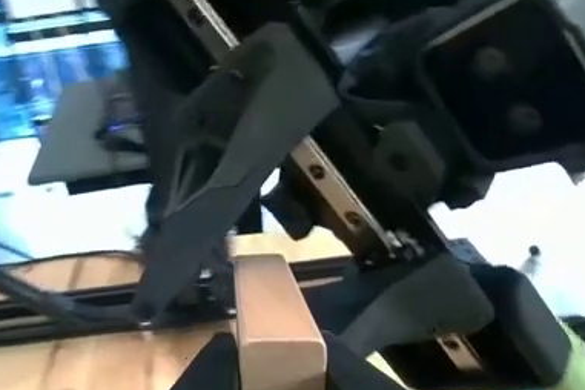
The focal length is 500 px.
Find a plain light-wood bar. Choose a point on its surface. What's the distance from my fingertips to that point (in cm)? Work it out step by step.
Where the fingertips would meet: pixel (268, 353), depth ≈ 10.9 cm
Plain light-wood bar: pixel (277, 376), depth ≈ 8.6 cm
Forward = object depth − fingertip depth = 8.6 − 10.9 = -2.3 cm
Right of the fingertips ≈ -0.1 cm
Down from the fingertips ≈ 0.0 cm
Total distance = √(forward² + right² + down²) = √((-2.3)² + (-0.1)² + 0.0²) = 2.3 cm
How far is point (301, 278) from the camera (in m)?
0.661
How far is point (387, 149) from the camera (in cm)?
14.8
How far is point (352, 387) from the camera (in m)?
0.078
